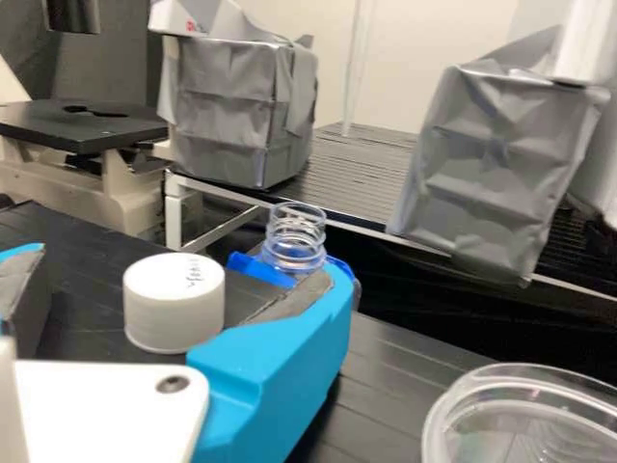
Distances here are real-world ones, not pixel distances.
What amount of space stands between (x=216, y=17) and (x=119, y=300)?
259 mm

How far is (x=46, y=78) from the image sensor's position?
98.5 centimetres

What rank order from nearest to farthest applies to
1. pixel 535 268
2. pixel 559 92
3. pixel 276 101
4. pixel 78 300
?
pixel 78 300
pixel 559 92
pixel 535 268
pixel 276 101

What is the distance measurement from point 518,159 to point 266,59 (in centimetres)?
19.0

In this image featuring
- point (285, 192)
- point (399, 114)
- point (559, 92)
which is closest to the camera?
point (559, 92)

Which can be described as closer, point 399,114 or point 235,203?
point 235,203

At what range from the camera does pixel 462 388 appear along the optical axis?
0.490 ft

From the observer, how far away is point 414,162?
0.896 feet

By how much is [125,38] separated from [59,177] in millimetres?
719

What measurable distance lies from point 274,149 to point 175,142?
0.091 m

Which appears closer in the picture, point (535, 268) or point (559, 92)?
point (559, 92)

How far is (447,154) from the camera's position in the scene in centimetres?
26.2

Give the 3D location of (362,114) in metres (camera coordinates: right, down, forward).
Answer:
(0.109, -0.240, 0.852)

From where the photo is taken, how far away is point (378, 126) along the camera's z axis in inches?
32.99

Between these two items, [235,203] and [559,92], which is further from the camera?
[235,203]

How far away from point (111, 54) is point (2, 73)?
60.5 centimetres

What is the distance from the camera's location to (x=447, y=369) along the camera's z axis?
17.9cm

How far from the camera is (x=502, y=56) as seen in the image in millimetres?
291

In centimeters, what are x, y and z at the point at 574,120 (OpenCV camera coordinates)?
(14.3, -6.1, 22.9)

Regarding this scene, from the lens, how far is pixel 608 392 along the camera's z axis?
6.04 inches

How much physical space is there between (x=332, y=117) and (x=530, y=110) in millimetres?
673

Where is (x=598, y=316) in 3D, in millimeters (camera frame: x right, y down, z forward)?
(352, 103, 518)

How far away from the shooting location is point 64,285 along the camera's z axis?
205 mm
